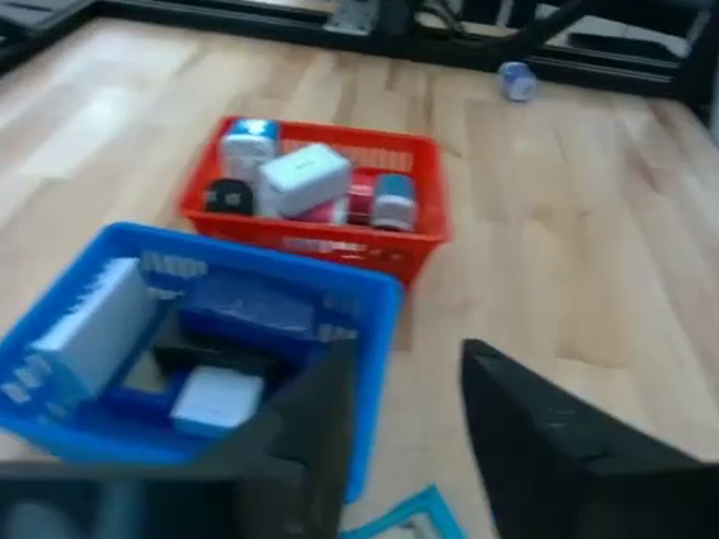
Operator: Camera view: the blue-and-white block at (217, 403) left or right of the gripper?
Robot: left
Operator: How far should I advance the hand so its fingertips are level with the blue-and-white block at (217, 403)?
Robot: 91 mm
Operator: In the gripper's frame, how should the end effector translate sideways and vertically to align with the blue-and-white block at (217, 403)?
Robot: 79 mm to the left, 76 mm down
